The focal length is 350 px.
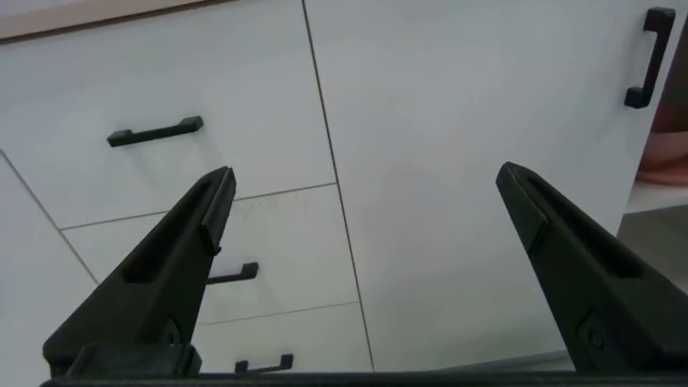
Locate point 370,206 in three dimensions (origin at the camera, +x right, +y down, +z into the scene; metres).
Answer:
(0.036, 0.009, 0.470)

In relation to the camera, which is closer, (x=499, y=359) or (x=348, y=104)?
(x=348, y=104)

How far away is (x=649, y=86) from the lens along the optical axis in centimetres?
38.8

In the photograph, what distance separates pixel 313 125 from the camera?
0.409 meters

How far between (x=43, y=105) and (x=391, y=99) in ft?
1.258

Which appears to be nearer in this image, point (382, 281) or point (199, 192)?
point (199, 192)

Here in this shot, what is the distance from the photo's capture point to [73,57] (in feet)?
1.188

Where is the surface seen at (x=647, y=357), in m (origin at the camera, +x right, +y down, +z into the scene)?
(0.058, 0.030, 0.067)

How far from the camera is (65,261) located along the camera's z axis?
1.646 feet

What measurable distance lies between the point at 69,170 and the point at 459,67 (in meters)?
0.473

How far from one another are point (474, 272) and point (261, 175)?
348 millimetres

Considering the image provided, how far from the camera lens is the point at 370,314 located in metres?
0.578

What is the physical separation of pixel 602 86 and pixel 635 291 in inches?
16.68

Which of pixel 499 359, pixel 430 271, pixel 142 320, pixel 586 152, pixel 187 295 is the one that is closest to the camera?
pixel 142 320

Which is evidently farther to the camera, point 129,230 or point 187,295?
point 129,230

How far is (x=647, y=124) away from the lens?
16.69 inches

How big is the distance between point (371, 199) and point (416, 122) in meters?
0.115

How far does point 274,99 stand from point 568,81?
1.077 feet

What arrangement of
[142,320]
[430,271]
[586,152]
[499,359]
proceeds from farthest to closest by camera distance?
[499,359], [430,271], [586,152], [142,320]

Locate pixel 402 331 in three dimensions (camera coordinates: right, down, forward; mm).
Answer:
(102, 225, 605)

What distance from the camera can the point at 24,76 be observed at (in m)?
0.371

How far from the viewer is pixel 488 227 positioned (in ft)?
1.626

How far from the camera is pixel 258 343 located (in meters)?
0.603
